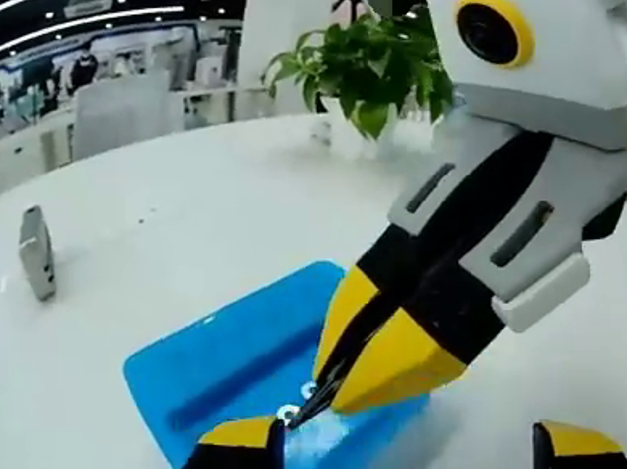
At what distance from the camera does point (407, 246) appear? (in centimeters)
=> 12.0 centimeters
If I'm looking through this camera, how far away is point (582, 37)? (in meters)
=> 0.056 meters
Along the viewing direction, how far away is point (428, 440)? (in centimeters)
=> 17.2 centimeters
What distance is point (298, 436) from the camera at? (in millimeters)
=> 178 millimeters
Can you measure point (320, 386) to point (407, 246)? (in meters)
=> 0.064 meters
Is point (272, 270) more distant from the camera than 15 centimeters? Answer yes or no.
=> Yes
